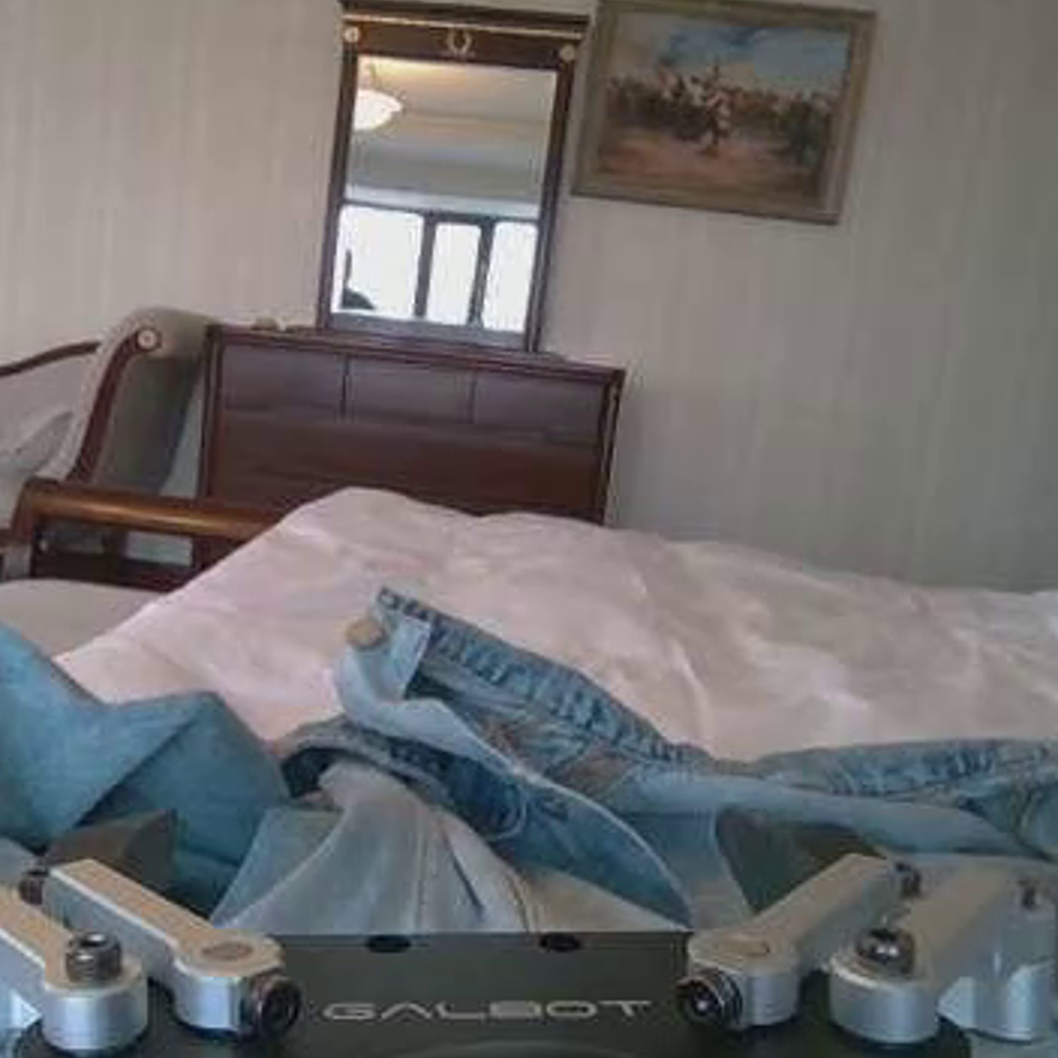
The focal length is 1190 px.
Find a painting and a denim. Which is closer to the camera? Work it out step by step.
Painting: at (719, 106), depth: about 351.6 cm
Denim: at (485, 791), depth: about 54.9 cm
Depths: 54.9 < 351.6
Closer to the camera: denim
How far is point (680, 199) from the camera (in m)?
3.57
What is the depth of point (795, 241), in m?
3.56
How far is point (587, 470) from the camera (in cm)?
325.7
